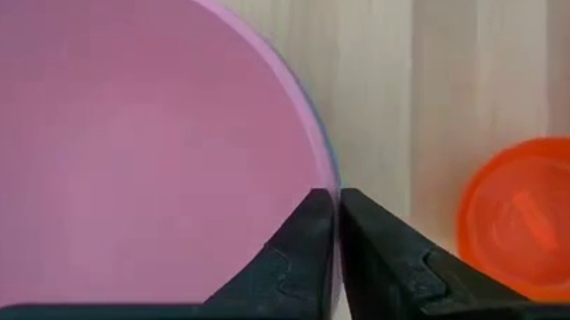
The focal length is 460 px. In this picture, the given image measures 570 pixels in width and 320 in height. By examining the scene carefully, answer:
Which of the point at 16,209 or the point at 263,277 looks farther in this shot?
the point at 16,209

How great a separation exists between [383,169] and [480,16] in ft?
0.632

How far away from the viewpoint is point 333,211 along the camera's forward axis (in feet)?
0.312

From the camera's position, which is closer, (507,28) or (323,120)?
(323,120)

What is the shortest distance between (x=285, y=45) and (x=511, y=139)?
19.8 centimetres

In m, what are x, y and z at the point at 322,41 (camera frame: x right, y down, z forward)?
(0.016, -0.050, 0.189)

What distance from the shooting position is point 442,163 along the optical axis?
0.318 m

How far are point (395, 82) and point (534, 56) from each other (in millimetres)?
180

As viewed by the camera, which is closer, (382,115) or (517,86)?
(382,115)

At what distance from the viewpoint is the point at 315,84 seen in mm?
190

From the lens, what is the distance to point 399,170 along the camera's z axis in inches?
7.20

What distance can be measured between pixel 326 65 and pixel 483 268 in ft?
0.667

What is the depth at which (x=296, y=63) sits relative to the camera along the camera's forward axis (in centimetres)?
19.1

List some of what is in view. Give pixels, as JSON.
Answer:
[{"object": "pink bowl", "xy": [82, 160]}]

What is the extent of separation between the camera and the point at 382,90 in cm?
18.4

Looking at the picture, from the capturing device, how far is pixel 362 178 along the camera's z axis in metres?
0.186

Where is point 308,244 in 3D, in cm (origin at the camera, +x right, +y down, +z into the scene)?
(0.4, 1.4, 7.6)

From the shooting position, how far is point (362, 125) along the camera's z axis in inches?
7.32
